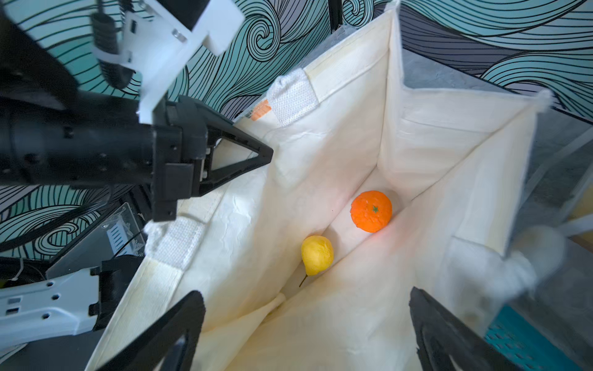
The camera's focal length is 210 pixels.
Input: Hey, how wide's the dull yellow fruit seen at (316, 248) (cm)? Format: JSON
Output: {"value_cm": 5.2}
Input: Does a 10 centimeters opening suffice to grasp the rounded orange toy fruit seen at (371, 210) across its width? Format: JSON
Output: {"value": true}
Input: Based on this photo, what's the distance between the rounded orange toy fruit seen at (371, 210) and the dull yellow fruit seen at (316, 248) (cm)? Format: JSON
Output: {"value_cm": 10.7}
